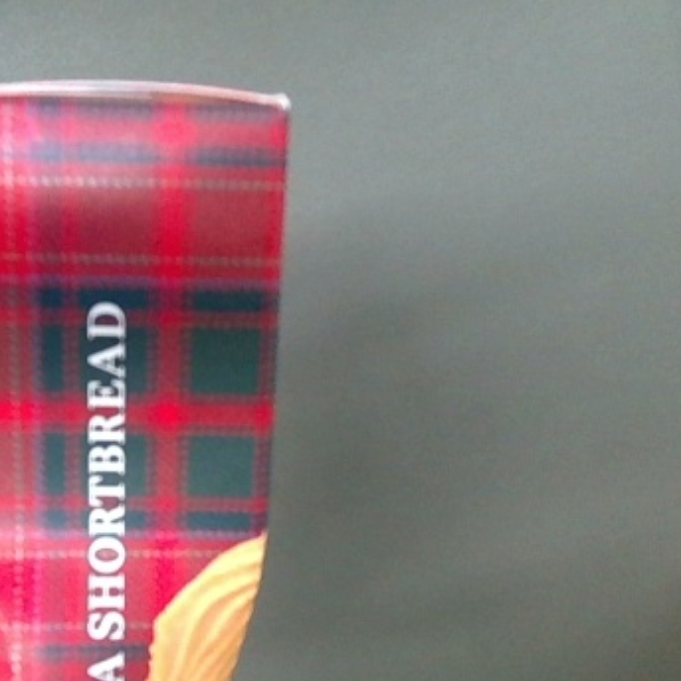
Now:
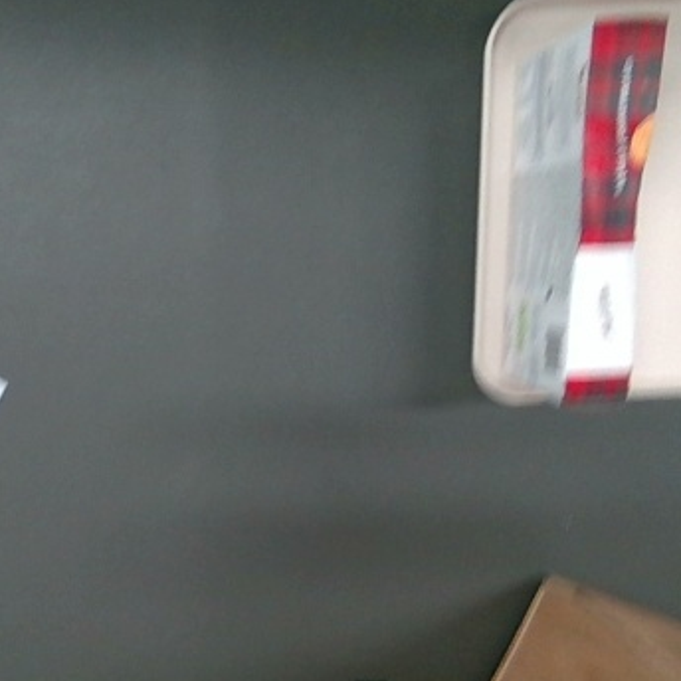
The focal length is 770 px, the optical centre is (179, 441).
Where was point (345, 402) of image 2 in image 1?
[605, 284]
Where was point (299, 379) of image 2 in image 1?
[539, 273]
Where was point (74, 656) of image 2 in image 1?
out of view
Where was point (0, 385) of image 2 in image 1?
hidden
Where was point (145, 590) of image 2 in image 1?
[409, 605]
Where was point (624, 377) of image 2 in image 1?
out of view
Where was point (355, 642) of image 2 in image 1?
out of view
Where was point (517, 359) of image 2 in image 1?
out of view
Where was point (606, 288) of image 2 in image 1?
out of view
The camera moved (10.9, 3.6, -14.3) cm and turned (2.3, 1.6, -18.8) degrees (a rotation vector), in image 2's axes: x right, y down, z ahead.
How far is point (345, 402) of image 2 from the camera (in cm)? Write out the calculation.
In image 1: (605, 284)
Lens distortion: small
Corrected for the turn = (605, 284) rotated by (-2.3, -1.6, 18.8) degrees = (598, 457)
Parallax in x = 598 - 345 = 253 px
Pixels from centre = 598 - 179 = 419 px
Depth = (focal length · move right - pixels from centre · move ahead) / parallax = (770 · 10.9 - 419 · (-14.3)) / 253 = (8393 - (-5991.7)) / 253 = 14384.7 / 253 = 56.9 cm
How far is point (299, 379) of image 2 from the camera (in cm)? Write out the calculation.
In image 1: (539, 273)
Lens distortion: small
Corrected for the turn = (539, 273) rotated by (-2.3, -1.6, 18.8) degrees = (541, 425)
Parallax in x = 541 - 299 = 242 px
Pixels from centre = 541 - 179 = 362 px
Depth = (focal length · move right - pixels from centre · move ahead) / parallax = (770 · 10.9 - 362 · (-14.3)) / 242 = (8393 - (-5176.6)) / 242 = 13569.6 / 242 = 56.1 cm
